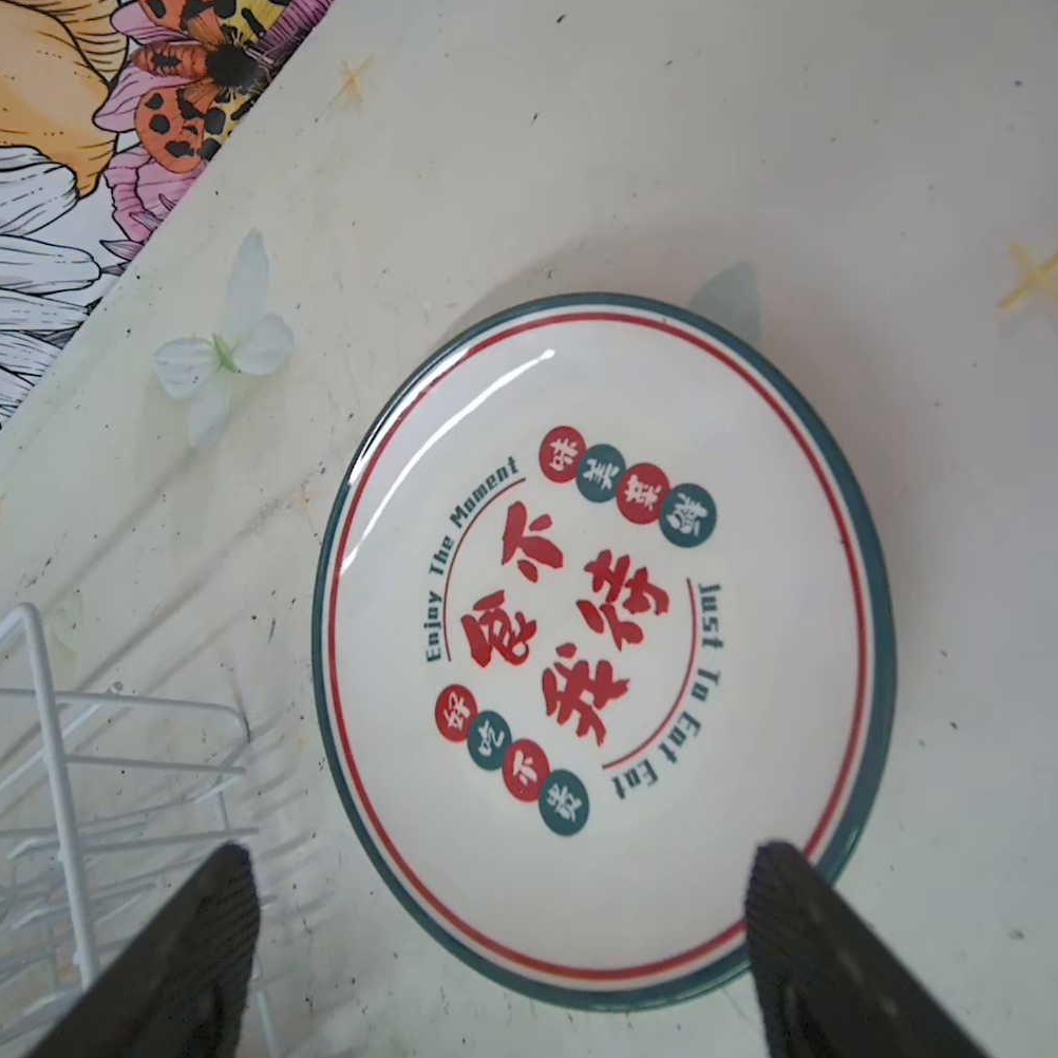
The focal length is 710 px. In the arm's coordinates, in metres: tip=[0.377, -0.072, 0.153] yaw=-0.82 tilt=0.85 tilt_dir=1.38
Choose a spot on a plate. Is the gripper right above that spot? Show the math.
Plate: pixel (608, 627)
Going straight down, the gripper lands at: (745, 745)
Error right in the picture ≈ -0.042 m
Error up in the picture ≈ 0.030 m
Picture right, in the arm's axes = (cos(yaw), sin(yaw)) = (cos(-0.82), sin(-0.82)) = (0.682, -0.731)
Picture up, in the arm's axes = (-sin(yaw), cos(yaw)) = (0.731, 0.682)
Move = error right * picture right + error up * picture up = -0.042 * (0.682, -0.731) + 0.030 * (0.731, 0.682) = (-0.007, 0.051) m
Target = tip + move = (0.377, -0.072) + (-0.007, 0.051) = (0.370, -0.021) m
Distance to move = sqrt((-0.007)^2 + 0.051^2) = 0.051 m
Lined up (within 0.02 m)? 0.051 >= 0.02, so no
